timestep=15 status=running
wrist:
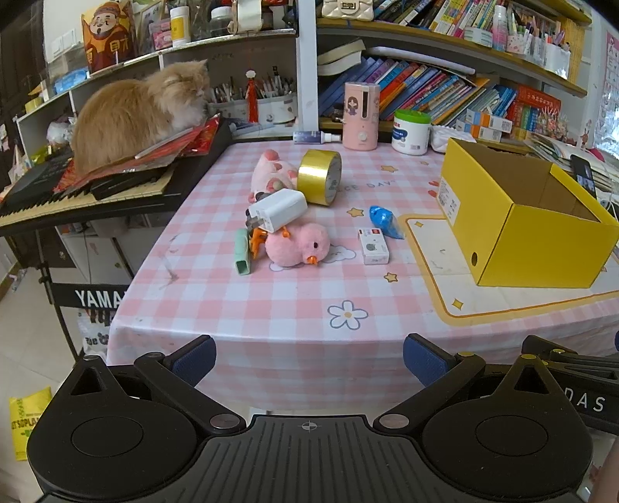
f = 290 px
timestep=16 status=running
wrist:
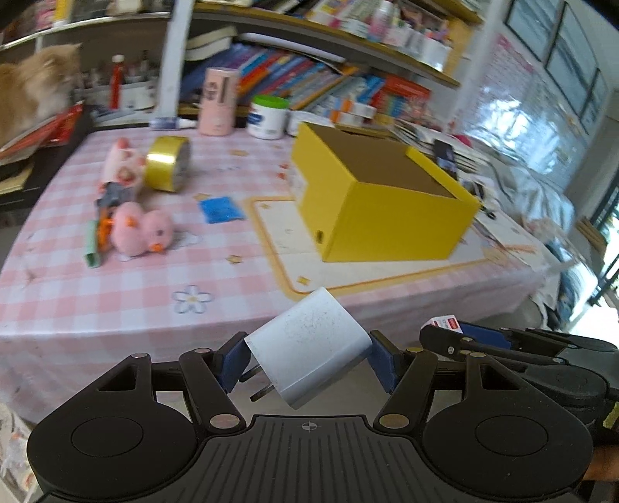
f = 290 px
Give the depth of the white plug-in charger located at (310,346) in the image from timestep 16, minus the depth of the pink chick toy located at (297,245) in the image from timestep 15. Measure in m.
-0.197 metres
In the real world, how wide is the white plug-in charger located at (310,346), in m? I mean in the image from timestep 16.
0.046 metres
